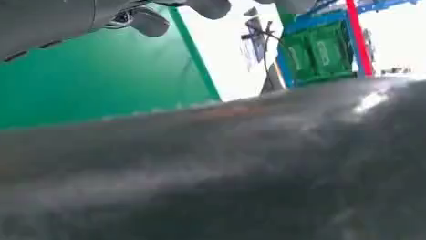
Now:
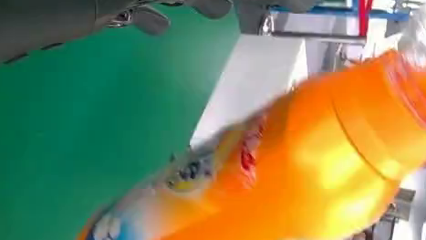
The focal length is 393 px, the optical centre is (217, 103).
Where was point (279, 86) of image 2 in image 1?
hidden
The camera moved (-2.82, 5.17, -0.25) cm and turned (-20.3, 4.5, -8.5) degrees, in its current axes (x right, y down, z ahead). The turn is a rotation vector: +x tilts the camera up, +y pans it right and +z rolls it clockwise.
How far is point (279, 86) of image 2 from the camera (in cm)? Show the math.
Same point in image 1: hidden, so can't triangulate
Depth ~ 163.0 cm
